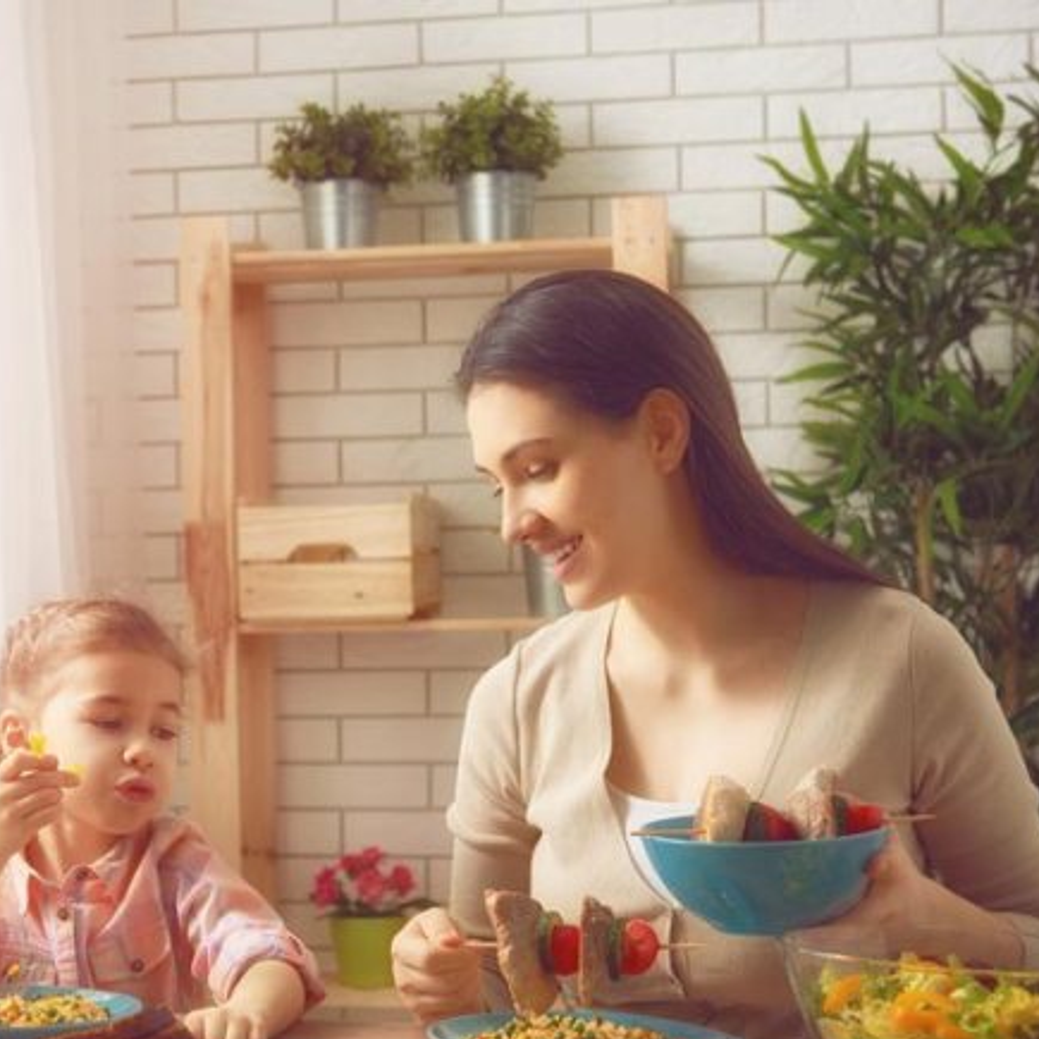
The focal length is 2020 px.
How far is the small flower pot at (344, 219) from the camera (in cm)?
410.5
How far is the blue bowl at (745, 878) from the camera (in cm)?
165.7
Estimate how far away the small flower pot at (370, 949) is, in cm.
409.0
